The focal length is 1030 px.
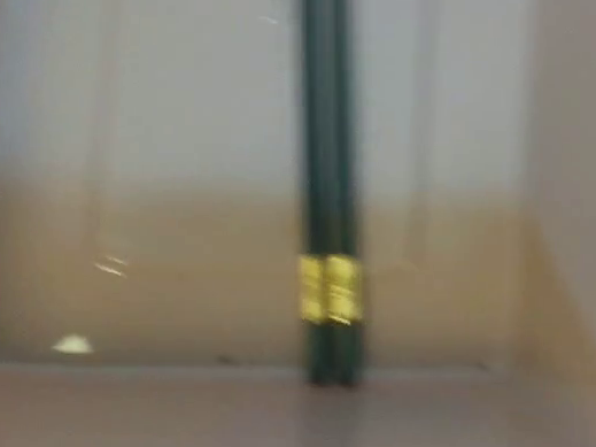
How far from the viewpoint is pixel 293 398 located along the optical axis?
12.20 inches

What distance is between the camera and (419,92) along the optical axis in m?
0.337

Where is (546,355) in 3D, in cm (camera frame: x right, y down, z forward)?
(7.6, 4.1, 31.1)

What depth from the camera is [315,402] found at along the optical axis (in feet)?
0.998

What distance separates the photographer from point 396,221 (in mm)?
334

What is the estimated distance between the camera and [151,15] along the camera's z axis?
34.2cm

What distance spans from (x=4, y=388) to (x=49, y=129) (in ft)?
0.265

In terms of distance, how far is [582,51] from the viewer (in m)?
0.295

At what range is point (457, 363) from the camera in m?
0.333

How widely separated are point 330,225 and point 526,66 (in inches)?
3.30

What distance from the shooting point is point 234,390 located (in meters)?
0.317

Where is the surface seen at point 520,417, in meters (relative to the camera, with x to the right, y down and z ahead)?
(0.064, 0.056, 0.291)

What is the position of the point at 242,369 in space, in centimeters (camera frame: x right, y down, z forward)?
(-1.7, 4.6, 33.1)

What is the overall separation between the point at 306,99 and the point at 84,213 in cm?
7.7

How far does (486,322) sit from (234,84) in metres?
0.111

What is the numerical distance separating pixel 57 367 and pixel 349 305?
9.1 centimetres

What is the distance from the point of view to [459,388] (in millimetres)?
327
